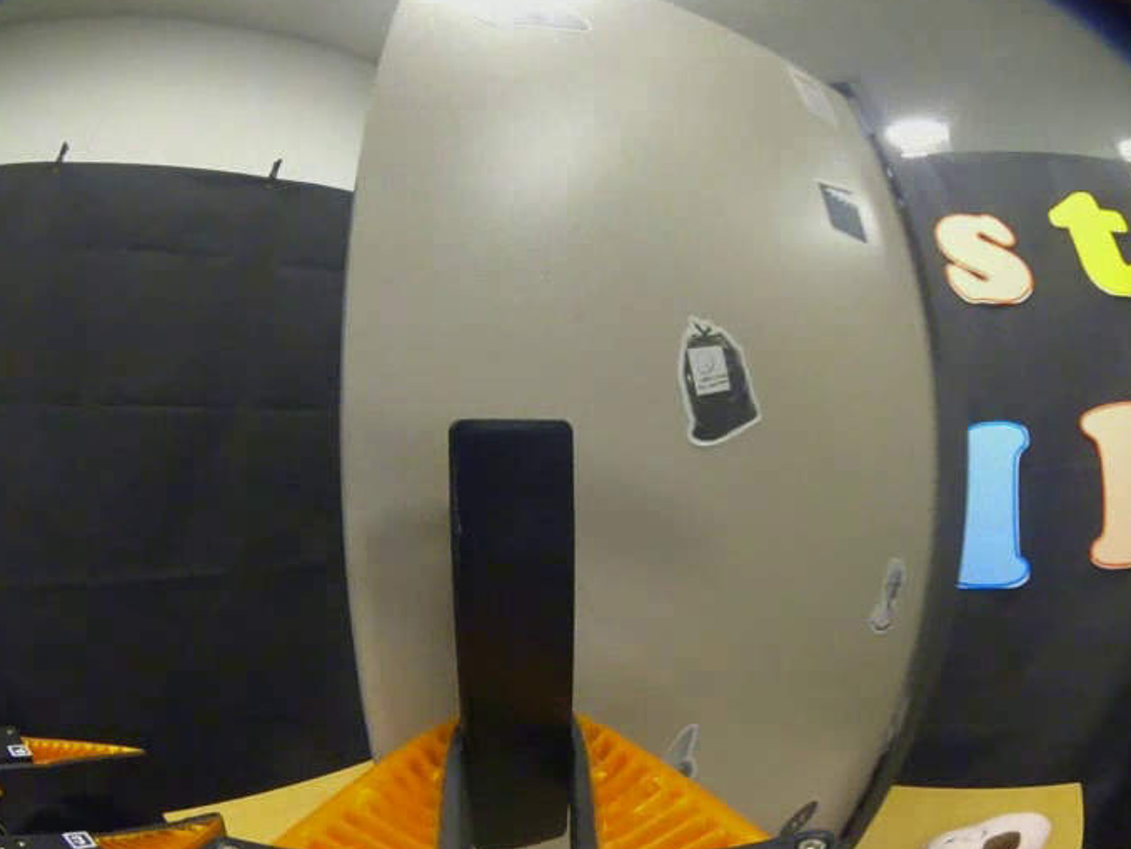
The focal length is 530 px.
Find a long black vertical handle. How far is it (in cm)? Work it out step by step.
Position in the image: (509, 456)
Edges: (455, 637), (573, 634)
Size in pixels = sqrt((573 - 455)^2 + (637 - 634)^2) = 118 px
Real size ≈ 2.8 cm
Distance = focal length * real size / size in pixels = 530 * 2.8 / 118 = 12.6 cm
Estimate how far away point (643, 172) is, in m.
0.169
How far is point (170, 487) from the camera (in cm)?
79.0
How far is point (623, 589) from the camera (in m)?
0.167
